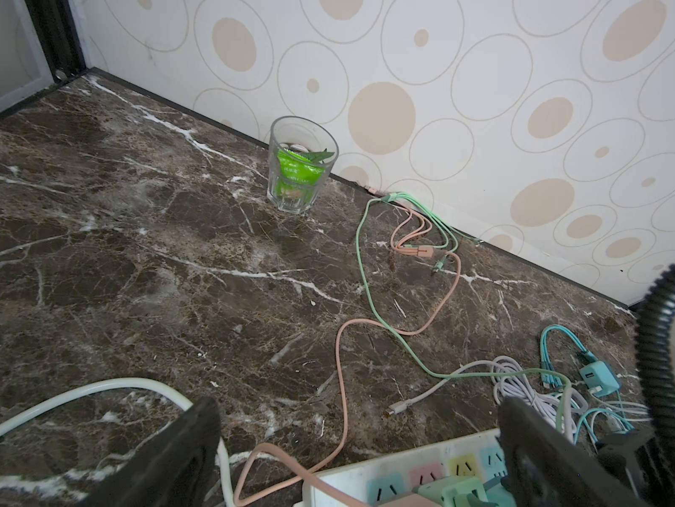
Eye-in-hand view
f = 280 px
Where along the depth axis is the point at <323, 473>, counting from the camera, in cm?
22.9 cm
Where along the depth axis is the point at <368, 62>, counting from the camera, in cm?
38.6 cm
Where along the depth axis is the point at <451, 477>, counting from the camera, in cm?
22.9 cm
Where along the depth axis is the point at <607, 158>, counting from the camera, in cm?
42.2 cm
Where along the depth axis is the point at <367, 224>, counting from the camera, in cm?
43.7 cm
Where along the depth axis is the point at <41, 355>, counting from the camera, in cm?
22.9 cm
